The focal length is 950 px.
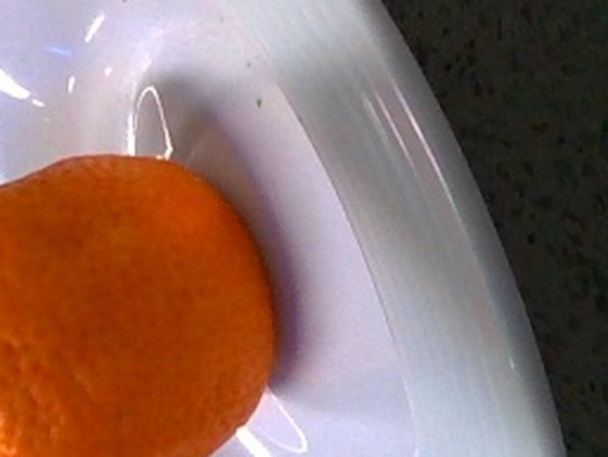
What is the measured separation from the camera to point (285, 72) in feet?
0.339

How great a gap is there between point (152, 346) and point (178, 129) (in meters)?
0.055

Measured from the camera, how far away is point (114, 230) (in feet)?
0.543

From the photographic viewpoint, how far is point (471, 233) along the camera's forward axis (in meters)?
0.088

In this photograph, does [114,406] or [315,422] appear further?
[315,422]

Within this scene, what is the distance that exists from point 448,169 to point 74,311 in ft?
0.292

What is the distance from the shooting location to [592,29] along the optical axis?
0.115 meters

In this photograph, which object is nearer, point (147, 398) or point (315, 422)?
point (147, 398)

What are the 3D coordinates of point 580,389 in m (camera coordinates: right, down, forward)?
(0.039, 0.023, 0.139)

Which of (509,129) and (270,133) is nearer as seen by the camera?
(509,129)

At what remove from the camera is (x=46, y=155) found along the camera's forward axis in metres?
0.231

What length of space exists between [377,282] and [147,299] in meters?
0.066

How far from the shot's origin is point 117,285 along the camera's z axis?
0.528 feet

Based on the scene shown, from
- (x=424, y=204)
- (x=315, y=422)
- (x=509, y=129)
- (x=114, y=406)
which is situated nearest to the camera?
(x=424, y=204)

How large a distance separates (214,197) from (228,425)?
44mm

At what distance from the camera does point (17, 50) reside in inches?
8.37

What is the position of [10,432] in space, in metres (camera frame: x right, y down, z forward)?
(-0.049, 0.034, 0.156)

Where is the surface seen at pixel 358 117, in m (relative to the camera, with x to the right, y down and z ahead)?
(0.005, -0.011, 0.094)

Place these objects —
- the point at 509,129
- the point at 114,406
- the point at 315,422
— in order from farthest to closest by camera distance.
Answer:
the point at 315,422, the point at 114,406, the point at 509,129

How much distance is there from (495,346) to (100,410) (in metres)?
0.087

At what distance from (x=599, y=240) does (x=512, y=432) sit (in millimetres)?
41

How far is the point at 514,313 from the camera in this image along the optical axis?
0.089 metres

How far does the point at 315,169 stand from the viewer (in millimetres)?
161
